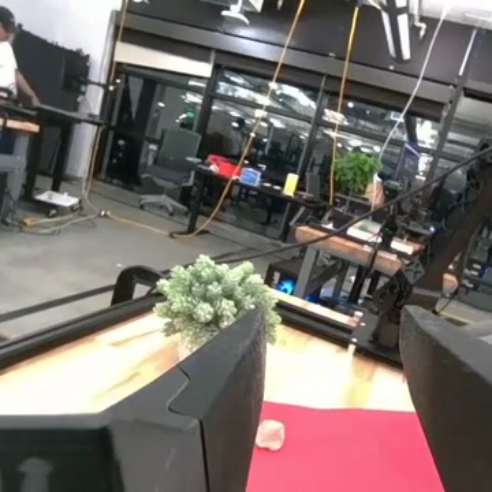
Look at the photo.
Depth to the red cloth at column 354, row 450, please. Use inches.
18.9 inches.
The red cloth at column 354, row 450 - up or down from the gripper's centerline in the wrist image?
Down.
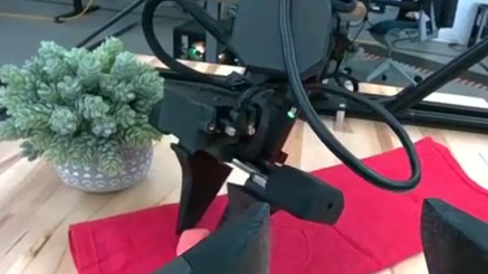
Depth to the plant at column 81, row 95, please. Use inches.
14.2 inches.
